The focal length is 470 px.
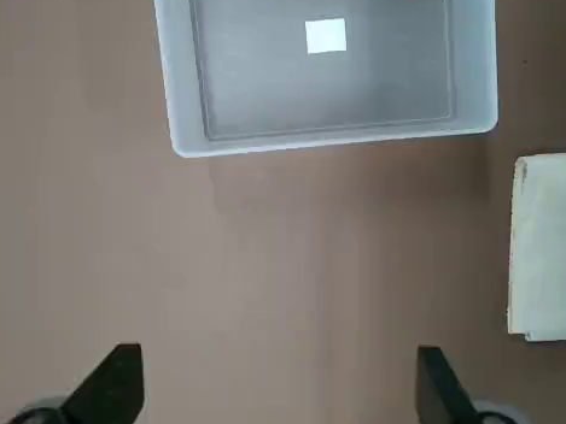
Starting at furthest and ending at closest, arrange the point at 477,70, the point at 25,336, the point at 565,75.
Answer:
the point at 25,336, the point at 565,75, the point at 477,70

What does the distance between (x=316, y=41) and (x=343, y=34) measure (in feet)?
0.105

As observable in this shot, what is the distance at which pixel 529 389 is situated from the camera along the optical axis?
602mm

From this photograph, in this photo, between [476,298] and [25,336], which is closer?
[476,298]

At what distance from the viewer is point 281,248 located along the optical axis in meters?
0.586

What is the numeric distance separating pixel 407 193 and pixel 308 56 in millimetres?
203

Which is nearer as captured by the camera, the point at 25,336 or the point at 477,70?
the point at 477,70

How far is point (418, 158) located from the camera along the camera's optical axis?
1.827 feet

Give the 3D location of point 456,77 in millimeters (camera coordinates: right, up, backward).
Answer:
(204, 158, -534)

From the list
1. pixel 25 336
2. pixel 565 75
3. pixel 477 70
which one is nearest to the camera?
pixel 477 70

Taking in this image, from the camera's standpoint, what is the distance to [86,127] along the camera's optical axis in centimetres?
57.1

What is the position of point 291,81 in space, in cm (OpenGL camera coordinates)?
(1.0, 15.5, -55.1)

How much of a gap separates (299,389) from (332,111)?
0.362 m

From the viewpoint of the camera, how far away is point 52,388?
63.5 centimetres

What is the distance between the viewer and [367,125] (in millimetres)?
554

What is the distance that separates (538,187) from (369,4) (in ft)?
0.978

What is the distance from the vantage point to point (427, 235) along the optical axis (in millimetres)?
573

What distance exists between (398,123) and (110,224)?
1.228 ft

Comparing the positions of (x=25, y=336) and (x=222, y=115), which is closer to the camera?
(x=222, y=115)

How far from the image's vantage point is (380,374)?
1.997 feet

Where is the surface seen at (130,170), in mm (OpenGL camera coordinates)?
(-184, 51, -578)

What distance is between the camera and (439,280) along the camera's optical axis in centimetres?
58.2

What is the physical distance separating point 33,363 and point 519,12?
0.746 m
